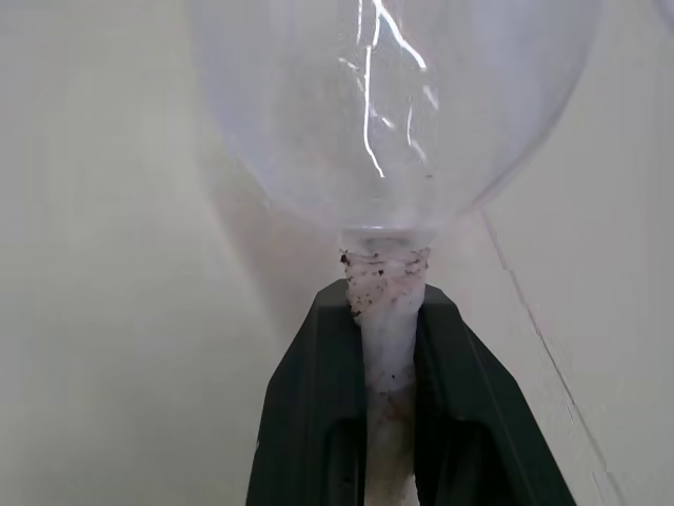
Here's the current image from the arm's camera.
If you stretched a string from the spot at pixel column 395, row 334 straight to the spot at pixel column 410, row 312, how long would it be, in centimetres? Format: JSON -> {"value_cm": 0.5}
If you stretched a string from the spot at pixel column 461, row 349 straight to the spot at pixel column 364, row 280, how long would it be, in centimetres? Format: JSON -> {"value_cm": 1.9}
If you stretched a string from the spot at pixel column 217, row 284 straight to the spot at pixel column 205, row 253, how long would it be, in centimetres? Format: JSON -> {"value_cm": 1.1}
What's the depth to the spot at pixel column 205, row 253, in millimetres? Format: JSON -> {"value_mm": 143}
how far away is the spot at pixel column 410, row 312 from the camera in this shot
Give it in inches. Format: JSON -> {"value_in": 2.7}
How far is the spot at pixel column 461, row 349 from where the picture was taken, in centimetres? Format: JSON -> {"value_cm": 6.5}
